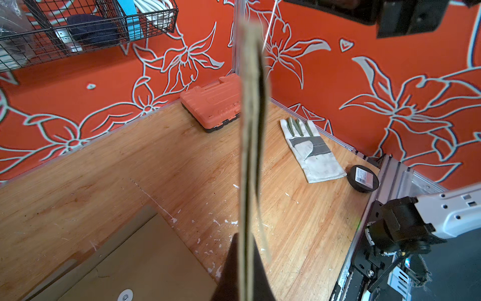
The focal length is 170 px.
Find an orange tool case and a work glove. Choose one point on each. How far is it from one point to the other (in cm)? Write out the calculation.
Orange tool case: at (213, 101), depth: about 60.5 cm
Work glove: at (316, 159), depth: about 55.2 cm
Gap in the image plane: about 39.6 cm
Depth gap = 60.5 - 55.2 = 5.3 cm
Distance = sqrt(gap in the image plane^2 + depth gap^2) = sqrt(39.6^2 + 5.3^2) = 40.0 cm
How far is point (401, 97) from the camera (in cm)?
50.0
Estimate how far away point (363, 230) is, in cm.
42.9
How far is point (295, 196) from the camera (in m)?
0.471
